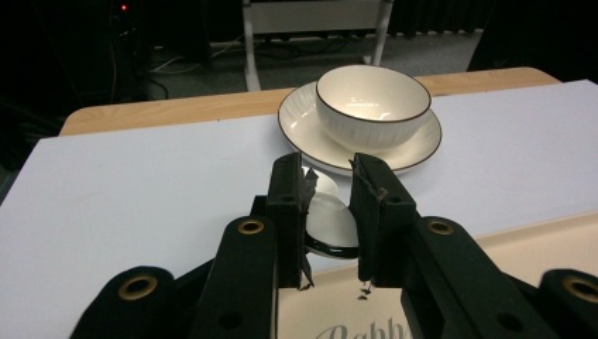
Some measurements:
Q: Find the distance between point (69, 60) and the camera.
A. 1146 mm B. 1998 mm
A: A. 1146 mm
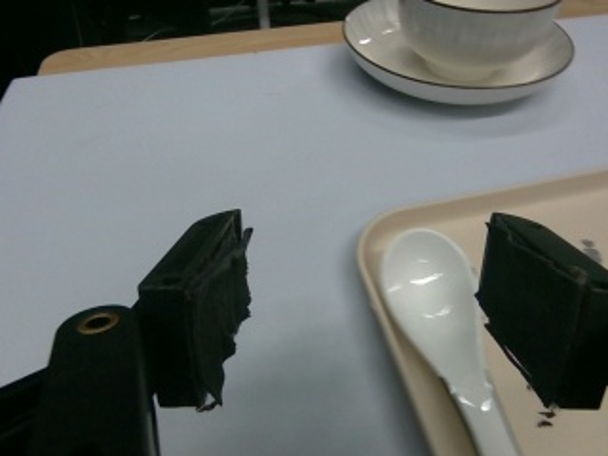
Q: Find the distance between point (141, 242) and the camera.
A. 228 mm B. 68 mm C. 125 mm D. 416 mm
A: A. 228 mm
